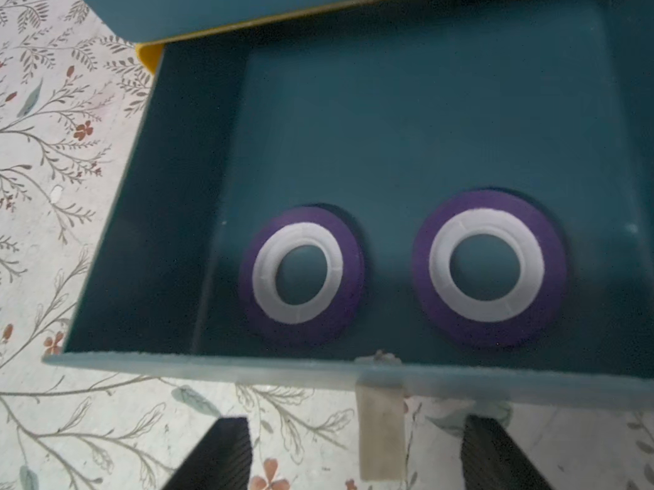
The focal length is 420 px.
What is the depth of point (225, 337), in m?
0.182
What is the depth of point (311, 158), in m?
0.209
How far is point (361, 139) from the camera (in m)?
0.206
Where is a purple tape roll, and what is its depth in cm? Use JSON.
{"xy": [499, 323], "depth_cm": 15.0}
